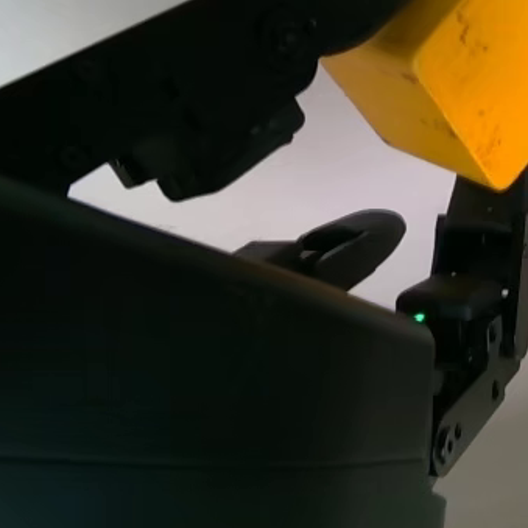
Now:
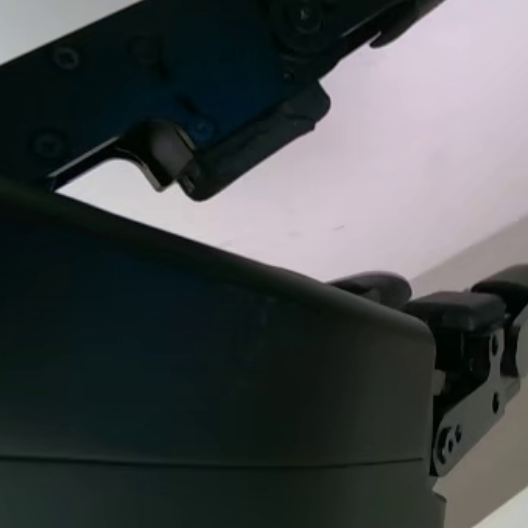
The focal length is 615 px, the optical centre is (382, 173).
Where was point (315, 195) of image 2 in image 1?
[289, 209]
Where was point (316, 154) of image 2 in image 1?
[303, 168]
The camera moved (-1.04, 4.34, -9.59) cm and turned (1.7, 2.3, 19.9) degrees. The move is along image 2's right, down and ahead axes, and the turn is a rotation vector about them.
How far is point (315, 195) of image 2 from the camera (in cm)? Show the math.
Match in image 1: (289, 209)
Lens distortion: small
With the camera's turn undone = (289, 209) rotated by (-1.7, -2.3, -19.9) degrees = (285, 261)
Parallax in y = 261 - 195 = 66 px
Pixels from centre = 261 - 173 = 88 px
Depth = (focal length * move down - pixels from centre * move ahead) / parallax = (615 * 4.34 - 88 * (-9.59)) / 66 = (2669.1 - (-843.92)) / 66 = 3513.02 / 66 = 53.2 cm
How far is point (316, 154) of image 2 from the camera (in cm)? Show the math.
Match in image 1: (303, 168)
Lens distortion: small
With the camera's turn undone = (303, 168) rotated by (-1.7, -2.3, -19.9) degrees = (284, 218)
Parallax in y = 218 - 154 = 64 px
Pixels from centre = 218 - 173 = 45 px
Depth = (focal length * move down - pixels from centre * move ahead) / parallax = (615 * 4.34 - 45 * (-9.59)) / 64 = (2669.1 - (-431.55)) / 64 = 3100.65 / 64 = 48.4 cm
